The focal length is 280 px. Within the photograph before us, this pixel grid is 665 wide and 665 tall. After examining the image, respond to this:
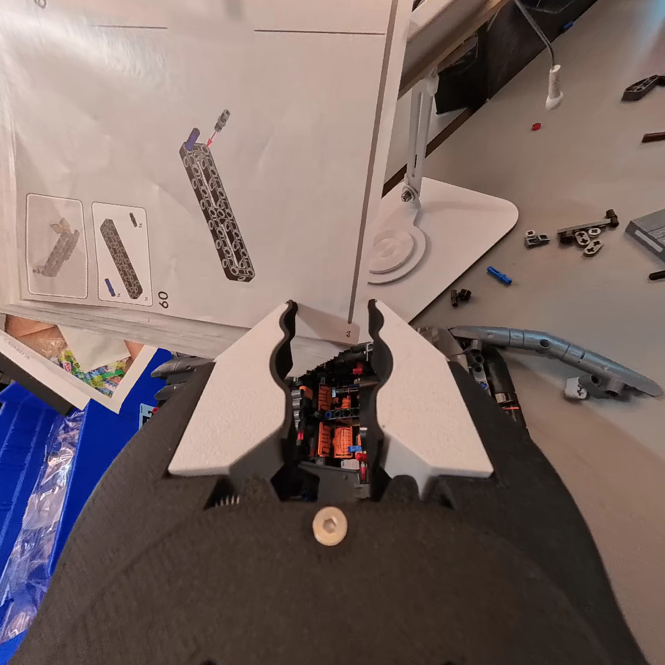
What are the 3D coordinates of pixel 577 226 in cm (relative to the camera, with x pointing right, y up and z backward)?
(20.5, 8.9, -23.3)

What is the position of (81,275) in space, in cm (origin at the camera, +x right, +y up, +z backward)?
(-14.0, 3.2, -15.5)

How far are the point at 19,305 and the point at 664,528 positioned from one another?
37.8 cm

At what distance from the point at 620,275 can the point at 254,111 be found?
26.9 centimetres

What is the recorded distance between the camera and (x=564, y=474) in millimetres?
171

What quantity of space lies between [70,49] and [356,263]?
16.2 centimetres

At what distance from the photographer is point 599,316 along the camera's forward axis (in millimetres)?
202

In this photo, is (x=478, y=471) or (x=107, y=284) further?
(x=107, y=284)

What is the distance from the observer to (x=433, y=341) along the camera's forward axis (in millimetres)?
163

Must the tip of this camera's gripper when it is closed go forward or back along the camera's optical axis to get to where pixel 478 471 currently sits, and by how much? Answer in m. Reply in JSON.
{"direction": "back", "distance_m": 0.090}

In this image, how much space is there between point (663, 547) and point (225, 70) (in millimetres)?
308

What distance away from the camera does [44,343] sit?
178mm

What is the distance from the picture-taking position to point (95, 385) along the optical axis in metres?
0.184

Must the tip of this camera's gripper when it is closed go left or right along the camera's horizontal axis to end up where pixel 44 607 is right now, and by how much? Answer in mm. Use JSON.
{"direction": "left", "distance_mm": 45}

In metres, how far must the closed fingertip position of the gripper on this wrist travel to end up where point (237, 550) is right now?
0.118

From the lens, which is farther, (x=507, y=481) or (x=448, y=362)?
(x=448, y=362)

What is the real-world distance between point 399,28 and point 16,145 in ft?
0.638

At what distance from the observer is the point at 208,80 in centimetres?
12.2

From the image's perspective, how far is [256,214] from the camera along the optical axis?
0.444 ft

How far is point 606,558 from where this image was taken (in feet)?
0.484

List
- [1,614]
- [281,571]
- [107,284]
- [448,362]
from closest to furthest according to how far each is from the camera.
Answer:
[281,571] → [448,362] → [107,284] → [1,614]

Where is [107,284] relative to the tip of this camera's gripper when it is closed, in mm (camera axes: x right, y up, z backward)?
(-126, 11, -4)

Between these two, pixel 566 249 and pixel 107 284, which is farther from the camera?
pixel 566 249

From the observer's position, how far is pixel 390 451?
6.8 cm

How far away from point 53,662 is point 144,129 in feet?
0.578

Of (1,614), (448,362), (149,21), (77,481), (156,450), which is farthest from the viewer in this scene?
(1,614)

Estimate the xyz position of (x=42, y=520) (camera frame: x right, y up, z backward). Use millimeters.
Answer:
(-329, -214, -317)
